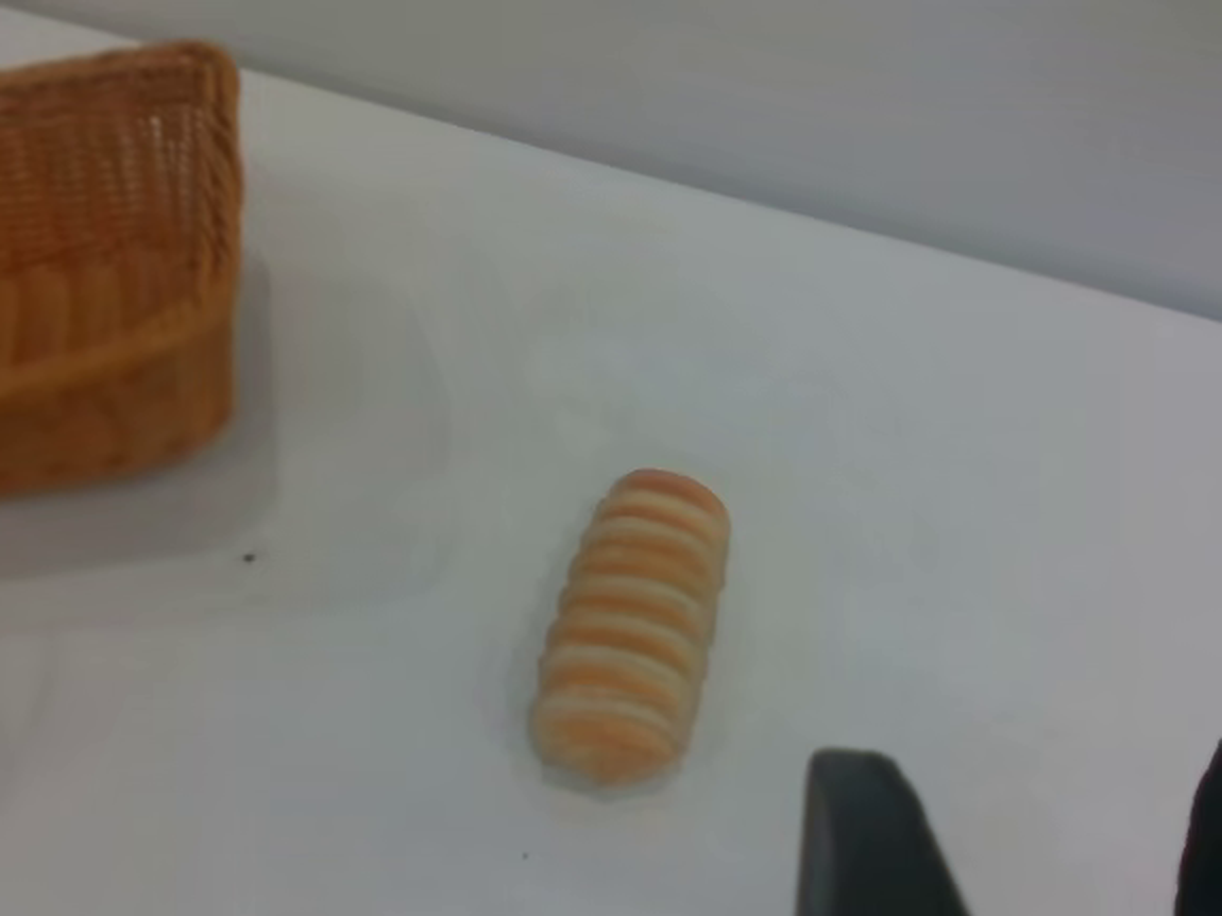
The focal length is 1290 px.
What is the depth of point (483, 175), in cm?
74.0
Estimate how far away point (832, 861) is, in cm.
10.5
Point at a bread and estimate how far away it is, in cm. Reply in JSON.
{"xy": [634, 625], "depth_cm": 50.4}
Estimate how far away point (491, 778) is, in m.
0.502
